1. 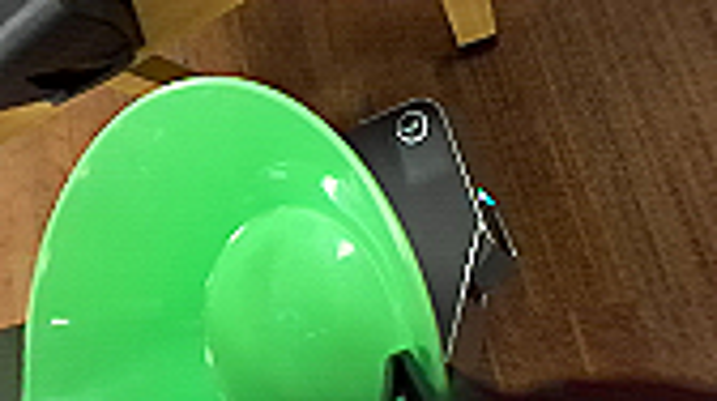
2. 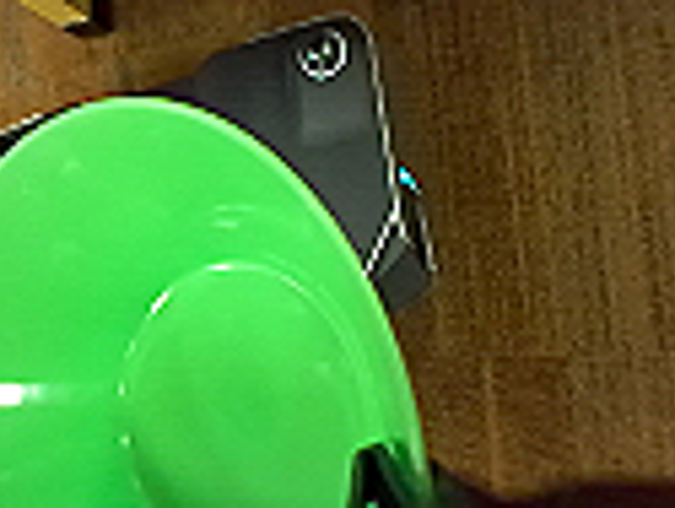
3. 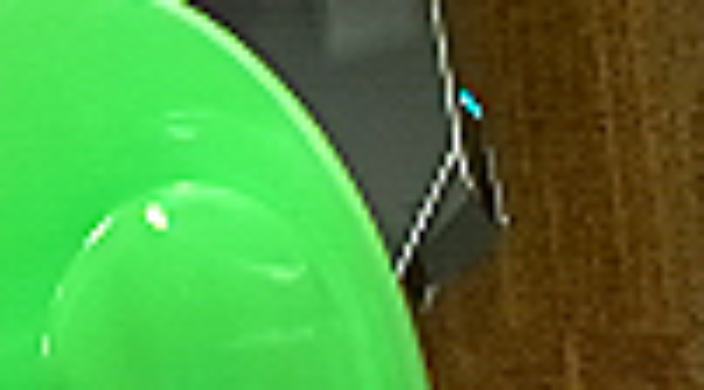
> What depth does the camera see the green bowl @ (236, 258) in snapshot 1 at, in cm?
Approximately 19.3cm.
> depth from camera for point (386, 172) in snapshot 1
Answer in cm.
Approximately 67.1cm.
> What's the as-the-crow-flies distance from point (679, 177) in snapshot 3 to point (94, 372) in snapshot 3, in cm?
Approximately 70.3cm.
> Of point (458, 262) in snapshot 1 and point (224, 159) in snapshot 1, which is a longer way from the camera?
Point (458, 262) in snapshot 1.
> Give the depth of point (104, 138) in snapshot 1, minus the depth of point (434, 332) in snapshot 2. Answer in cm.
-62.8cm.
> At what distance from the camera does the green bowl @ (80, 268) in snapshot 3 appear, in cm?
Approximately 18.6cm.
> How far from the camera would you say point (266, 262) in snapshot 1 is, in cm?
Approximately 18.5cm.
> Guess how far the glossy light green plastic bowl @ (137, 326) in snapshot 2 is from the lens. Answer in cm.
Approximately 19.0cm.
